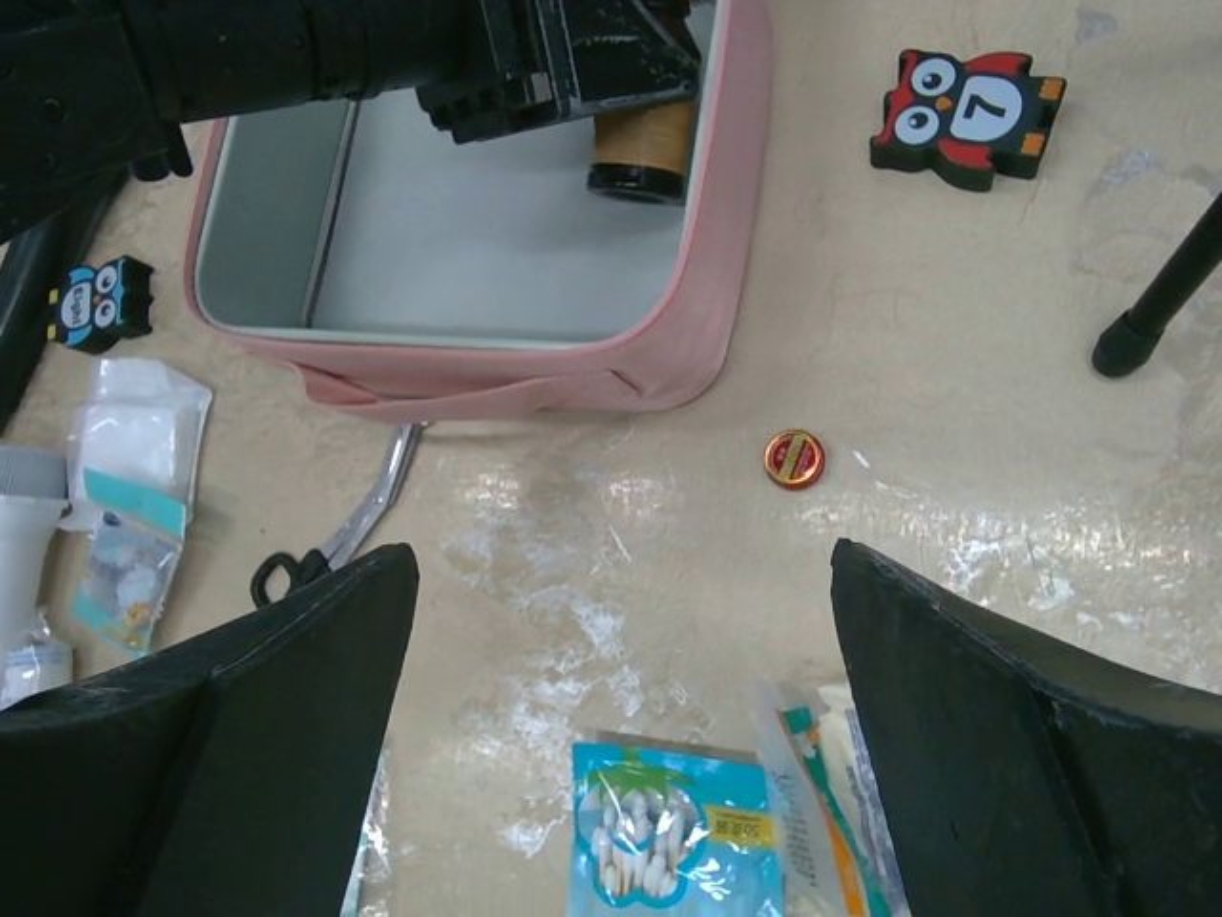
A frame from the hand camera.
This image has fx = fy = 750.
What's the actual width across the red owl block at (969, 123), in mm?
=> 68 mm.
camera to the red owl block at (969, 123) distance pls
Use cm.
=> 31.2 cm.
